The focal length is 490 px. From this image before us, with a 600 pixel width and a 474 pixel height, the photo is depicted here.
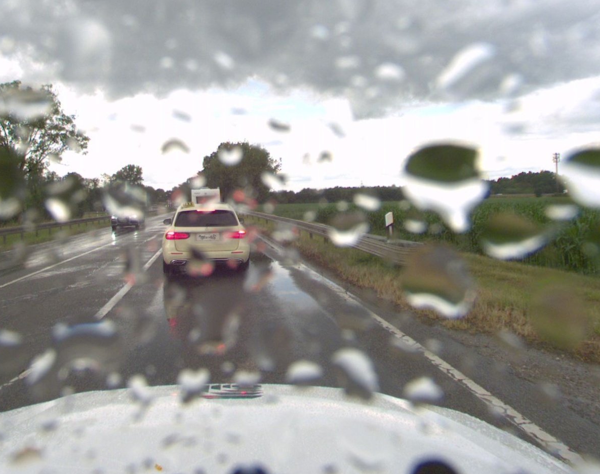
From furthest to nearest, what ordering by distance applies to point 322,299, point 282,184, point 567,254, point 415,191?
point 282,184
point 567,254
point 415,191
point 322,299

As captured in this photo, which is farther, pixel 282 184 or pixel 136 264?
pixel 282 184

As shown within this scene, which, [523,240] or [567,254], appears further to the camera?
[523,240]

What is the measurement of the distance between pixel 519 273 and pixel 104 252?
1197 cm

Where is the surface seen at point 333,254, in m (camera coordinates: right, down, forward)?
(0.66, 0.39, 12.02)

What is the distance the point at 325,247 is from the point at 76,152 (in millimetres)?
30817

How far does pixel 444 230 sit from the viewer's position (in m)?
23.4

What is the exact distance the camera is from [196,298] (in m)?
7.59

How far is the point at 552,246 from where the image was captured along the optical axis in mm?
16800

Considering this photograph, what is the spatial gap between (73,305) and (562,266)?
1441 centimetres

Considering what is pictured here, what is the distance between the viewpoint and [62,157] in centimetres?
3190

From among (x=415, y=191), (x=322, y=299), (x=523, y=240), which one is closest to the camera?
(x=322, y=299)

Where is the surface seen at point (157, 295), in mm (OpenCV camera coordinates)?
(-2297, 923, 7565)

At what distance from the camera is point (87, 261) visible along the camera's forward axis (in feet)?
40.6

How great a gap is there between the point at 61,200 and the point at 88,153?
3100 cm

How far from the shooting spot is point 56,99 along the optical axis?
34376mm

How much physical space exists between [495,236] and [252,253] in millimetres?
12823

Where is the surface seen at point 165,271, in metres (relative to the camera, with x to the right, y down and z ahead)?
(-2.76, 0.69, 9.59)

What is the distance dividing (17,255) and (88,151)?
2553 cm

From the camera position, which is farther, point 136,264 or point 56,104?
point 56,104

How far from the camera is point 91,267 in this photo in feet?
36.7

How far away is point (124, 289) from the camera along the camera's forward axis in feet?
27.0

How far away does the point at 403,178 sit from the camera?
360 inches
